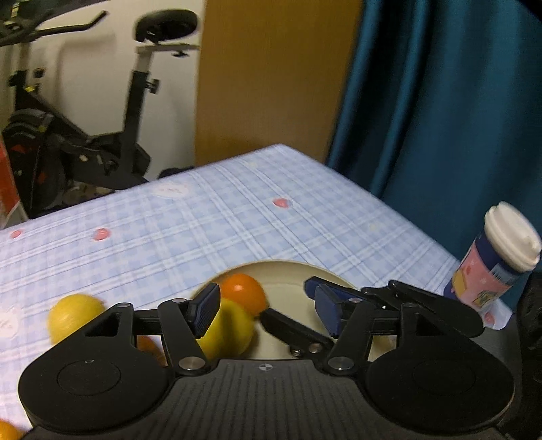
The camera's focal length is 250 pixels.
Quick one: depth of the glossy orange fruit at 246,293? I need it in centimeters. About 20 centimeters.
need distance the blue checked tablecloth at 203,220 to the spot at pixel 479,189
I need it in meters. About 0.43 meters.
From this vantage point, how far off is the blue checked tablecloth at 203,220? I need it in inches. About 13 inches.
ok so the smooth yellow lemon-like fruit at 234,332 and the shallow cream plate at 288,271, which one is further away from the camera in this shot The shallow cream plate.
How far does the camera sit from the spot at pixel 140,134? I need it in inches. About 40 inches.
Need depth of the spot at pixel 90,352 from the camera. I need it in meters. About 0.06 meters.
